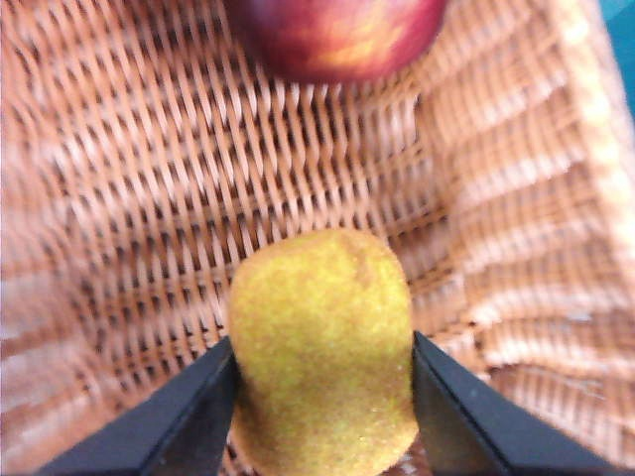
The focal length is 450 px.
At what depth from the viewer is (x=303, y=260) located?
113 millimetres

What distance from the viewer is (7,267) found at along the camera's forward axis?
0.13 m

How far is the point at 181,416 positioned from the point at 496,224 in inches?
4.33

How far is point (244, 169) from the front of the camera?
0.16m

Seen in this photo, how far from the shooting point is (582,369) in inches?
5.20

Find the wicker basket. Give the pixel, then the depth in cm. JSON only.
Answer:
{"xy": [129, 228], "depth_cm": 16.1}

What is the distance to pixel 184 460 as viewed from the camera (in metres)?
0.09

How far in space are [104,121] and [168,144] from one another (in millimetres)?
23

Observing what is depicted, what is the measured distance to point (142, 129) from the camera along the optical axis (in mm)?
161

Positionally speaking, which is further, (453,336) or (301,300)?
(453,336)

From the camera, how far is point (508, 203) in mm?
140

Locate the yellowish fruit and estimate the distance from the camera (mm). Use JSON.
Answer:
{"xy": [323, 347], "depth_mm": 105}

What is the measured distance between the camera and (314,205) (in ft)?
0.55

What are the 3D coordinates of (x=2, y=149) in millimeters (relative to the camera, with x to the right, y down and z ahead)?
(-100, -28, 140)

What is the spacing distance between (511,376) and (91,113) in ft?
0.57

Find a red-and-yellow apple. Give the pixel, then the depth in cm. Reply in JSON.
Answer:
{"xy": [337, 35], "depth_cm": 11.9}

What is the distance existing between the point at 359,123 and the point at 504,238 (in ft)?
0.22

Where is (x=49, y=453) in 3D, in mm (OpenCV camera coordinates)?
(-80, 63, 131)

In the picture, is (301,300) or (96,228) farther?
(96,228)

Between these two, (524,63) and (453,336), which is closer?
(524,63)
